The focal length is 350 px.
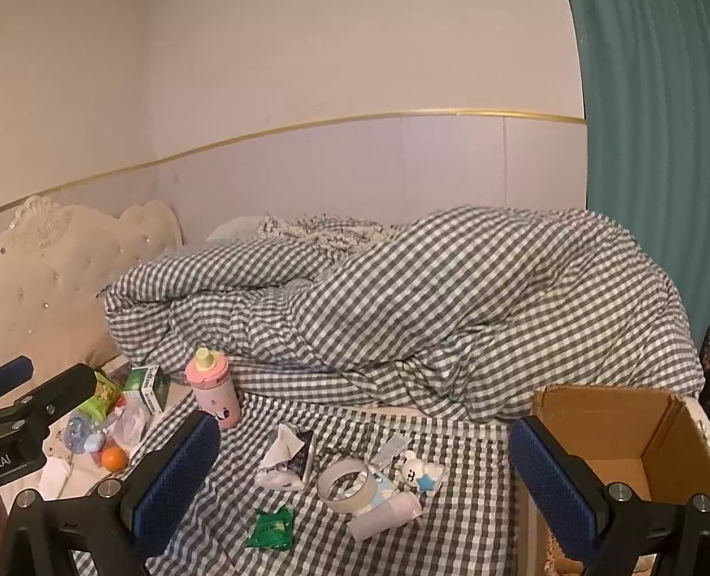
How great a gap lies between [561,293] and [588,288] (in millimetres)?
50

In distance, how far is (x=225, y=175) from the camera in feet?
5.063

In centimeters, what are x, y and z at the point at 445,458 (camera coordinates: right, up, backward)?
(14.1, -26.4, -48.5)

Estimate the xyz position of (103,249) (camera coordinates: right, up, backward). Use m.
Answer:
(-1.111, 0.190, -1.244)

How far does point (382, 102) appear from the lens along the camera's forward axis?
4.018 ft

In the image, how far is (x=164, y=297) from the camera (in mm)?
705

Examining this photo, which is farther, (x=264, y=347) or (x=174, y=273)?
(x=174, y=273)

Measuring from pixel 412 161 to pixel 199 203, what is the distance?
3.567 feet

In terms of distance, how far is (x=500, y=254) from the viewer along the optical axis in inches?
20.32

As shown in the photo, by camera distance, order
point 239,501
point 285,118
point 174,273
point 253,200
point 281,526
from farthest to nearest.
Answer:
1. point 253,200
2. point 285,118
3. point 174,273
4. point 239,501
5. point 281,526

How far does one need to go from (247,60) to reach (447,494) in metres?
1.719

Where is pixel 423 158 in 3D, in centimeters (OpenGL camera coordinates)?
(25.6, 49.8, -125.9)

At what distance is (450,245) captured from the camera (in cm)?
53.1

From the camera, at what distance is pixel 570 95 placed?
972 millimetres

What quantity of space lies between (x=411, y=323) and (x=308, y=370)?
0.787 ft

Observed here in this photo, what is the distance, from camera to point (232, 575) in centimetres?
31.2

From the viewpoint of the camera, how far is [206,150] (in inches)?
60.06

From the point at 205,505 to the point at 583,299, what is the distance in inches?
26.79

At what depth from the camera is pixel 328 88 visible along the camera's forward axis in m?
1.260

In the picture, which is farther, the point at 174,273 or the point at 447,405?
the point at 174,273

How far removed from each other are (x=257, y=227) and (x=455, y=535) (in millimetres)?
1119

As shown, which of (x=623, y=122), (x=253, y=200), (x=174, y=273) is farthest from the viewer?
(x=253, y=200)

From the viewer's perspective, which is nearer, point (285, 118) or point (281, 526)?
point (281, 526)
